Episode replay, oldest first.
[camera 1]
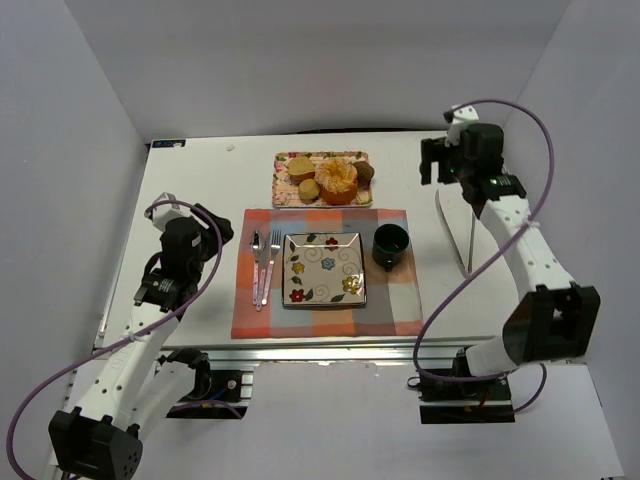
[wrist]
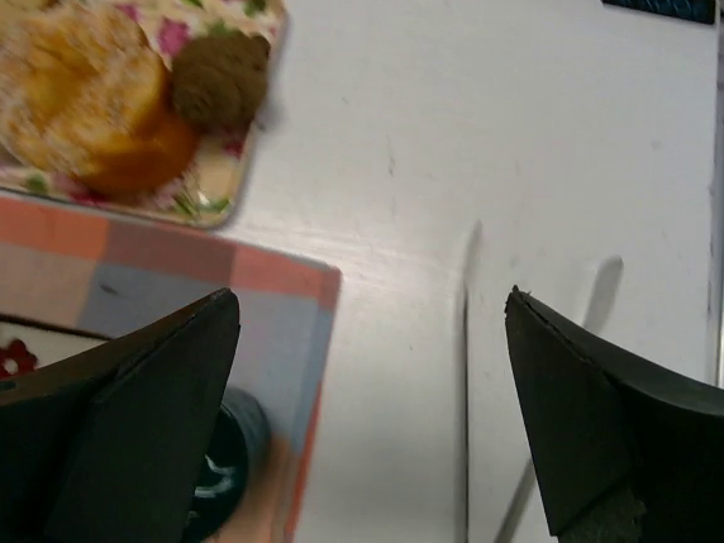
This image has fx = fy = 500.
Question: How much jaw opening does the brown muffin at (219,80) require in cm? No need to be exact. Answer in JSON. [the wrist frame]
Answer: {"value_cm": 7}

